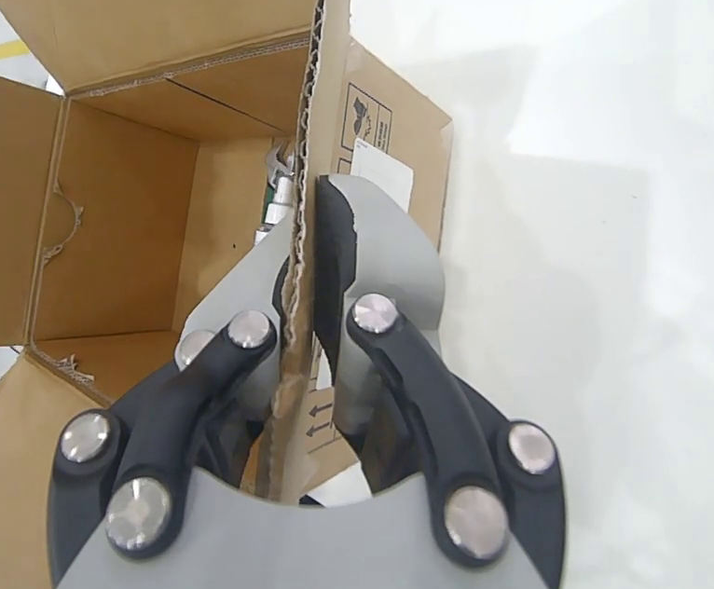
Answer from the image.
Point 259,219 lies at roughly 411 millimetres from the camera.
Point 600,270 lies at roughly 307 millimetres from the camera.
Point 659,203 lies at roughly 292 millimetres from the camera.
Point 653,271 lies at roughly 293 millimetres from the camera.
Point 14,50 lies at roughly 2060 millimetres from the camera.
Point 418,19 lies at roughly 366 millimetres from the camera.
